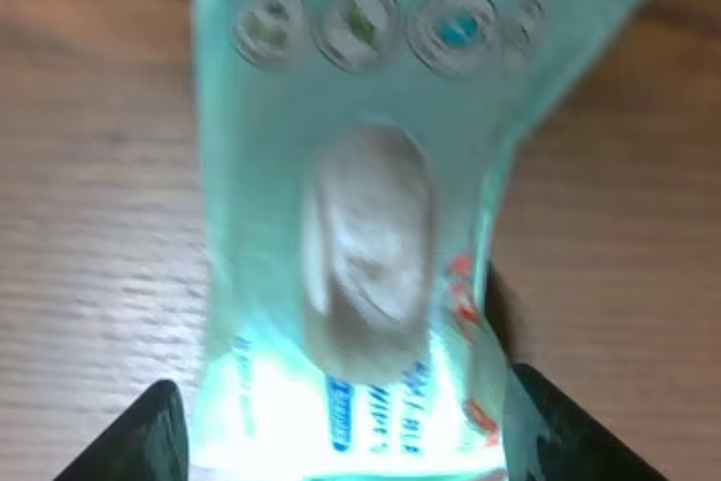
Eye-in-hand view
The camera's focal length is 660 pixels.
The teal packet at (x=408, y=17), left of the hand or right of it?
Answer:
right
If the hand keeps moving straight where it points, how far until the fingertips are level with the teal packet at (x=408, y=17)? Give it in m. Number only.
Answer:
0.043
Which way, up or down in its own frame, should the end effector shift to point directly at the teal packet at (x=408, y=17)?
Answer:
up
